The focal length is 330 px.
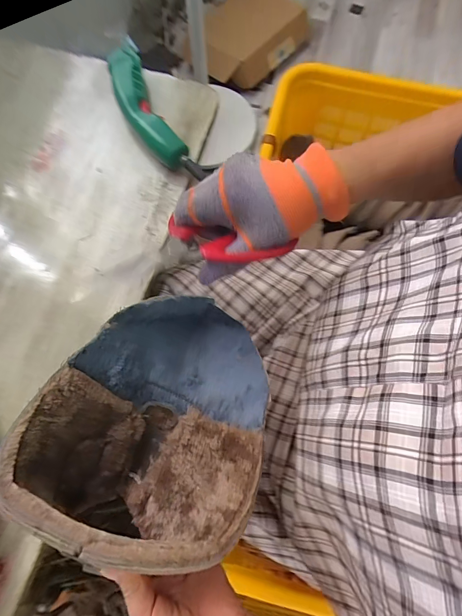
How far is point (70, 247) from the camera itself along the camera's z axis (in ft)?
1.422

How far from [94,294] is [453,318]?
0.380 meters

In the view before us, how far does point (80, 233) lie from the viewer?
17.32 inches

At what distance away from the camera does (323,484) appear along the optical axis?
8.50 inches

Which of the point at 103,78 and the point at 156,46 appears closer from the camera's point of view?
the point at 103,78

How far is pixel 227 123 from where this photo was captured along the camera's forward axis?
1132 mm

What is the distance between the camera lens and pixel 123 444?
0.282m

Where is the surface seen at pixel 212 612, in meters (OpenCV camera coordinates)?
(-0.013, 0.219, 0.235)

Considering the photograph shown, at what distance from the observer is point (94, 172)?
46.9 centimetres

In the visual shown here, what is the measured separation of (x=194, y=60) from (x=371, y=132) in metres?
0.611

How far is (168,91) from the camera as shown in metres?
0.504

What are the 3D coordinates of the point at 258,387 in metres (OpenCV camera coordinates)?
(0.024, 0.068, 0.281)

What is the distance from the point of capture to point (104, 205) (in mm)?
451

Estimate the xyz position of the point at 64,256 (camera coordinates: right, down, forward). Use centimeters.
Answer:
(-21.9, -6.8, 43.0)

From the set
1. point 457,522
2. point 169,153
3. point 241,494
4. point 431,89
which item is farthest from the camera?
point 431,89

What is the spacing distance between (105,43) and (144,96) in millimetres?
865

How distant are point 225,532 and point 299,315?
0.263 meters

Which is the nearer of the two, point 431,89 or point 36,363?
point 36,363

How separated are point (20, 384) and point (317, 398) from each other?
0.339 m

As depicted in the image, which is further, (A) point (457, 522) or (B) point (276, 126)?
(B) point (276, 126)

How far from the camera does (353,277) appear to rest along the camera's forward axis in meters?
0.281

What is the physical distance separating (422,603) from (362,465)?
0.192 ft

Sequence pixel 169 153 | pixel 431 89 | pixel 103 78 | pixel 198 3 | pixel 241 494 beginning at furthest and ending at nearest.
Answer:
pixel 198 3, pixel 431 89, pixel 103 78, pixel 169 153, pixel 241 494
